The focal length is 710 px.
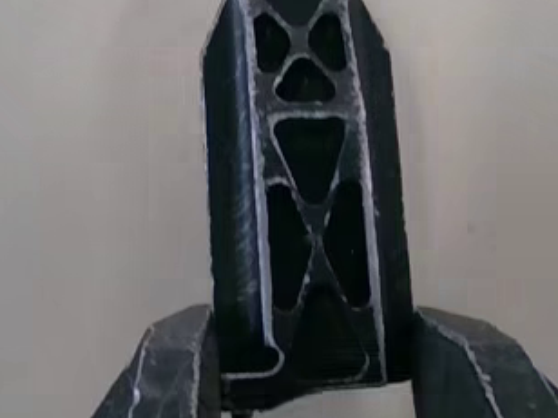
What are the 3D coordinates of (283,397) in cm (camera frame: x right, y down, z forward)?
(0.1, 2.3, 8.5)

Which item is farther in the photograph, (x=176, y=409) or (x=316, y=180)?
(x=316, y=180)

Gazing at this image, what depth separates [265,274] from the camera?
0.09 m

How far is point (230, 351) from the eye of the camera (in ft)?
0.29

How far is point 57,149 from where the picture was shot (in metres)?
0.12

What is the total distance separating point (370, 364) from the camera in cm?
8.6

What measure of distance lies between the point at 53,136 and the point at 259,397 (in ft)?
0.19

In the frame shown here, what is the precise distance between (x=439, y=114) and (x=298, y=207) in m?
0.03

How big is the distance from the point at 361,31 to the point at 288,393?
4.9 centimetres

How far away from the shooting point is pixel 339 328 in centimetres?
8.8

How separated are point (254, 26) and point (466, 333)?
4.8 centimetres

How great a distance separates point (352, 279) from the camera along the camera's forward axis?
89 mm

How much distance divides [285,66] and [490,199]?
0.04 metres

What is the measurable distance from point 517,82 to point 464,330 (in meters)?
0.05

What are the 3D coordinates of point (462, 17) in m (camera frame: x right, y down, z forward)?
(0.030, -0.031, 0.116)

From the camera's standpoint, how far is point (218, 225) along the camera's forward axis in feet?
0.31

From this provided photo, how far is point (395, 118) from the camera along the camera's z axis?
0.10 metres

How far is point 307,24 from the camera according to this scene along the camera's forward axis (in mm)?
96

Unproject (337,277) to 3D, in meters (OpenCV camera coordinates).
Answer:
(0.007, 0.009, 0.089)
